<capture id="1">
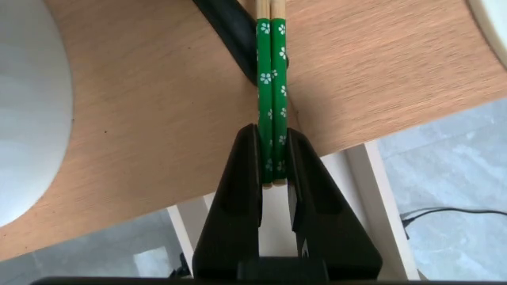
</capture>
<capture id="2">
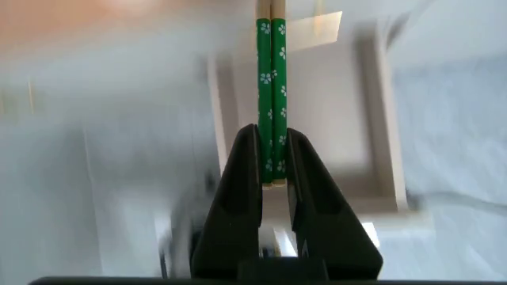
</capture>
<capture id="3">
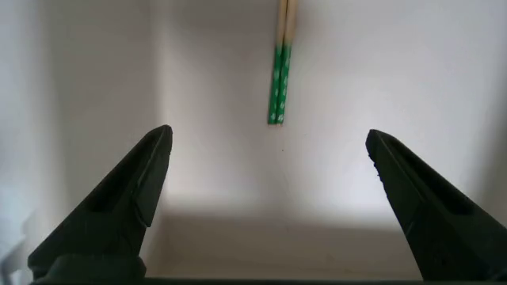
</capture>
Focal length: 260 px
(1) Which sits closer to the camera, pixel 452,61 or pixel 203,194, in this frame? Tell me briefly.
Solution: In the comparison between pixel 452,61 and pixel 203,194, the closer to the camera is pixel 452,61.
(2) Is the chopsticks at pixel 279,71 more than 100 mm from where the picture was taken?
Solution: yep
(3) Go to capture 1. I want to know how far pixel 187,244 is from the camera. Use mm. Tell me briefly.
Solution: Seen from the camera, pixel 187,244 lies at a depth of 466 mm.
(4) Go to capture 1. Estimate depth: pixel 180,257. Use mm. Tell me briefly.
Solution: The distance between the lens and pixel 180,257 is 925 mm.
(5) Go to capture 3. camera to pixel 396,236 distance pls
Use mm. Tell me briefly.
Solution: The estimated depth of pixel 396,236 from the camera is 282 mm.
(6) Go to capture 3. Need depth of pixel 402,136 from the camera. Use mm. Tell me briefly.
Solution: The estimated depth of pixel 402,136 from the camera is 245 mm.
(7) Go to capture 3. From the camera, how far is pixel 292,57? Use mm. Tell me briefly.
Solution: From where the picture was taken, pixel 292,57 is about 230 mm away.
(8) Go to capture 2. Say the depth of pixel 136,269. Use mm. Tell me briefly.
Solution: The depth of pixel 136,269 is 1296 mm.
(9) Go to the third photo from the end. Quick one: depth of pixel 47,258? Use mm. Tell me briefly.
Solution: The estimated depth of pixel 47,258 from the camera is 1014 mm.
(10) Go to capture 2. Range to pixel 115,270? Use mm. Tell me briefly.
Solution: The camera is separated from pixel 115,270 by 1323 mm.
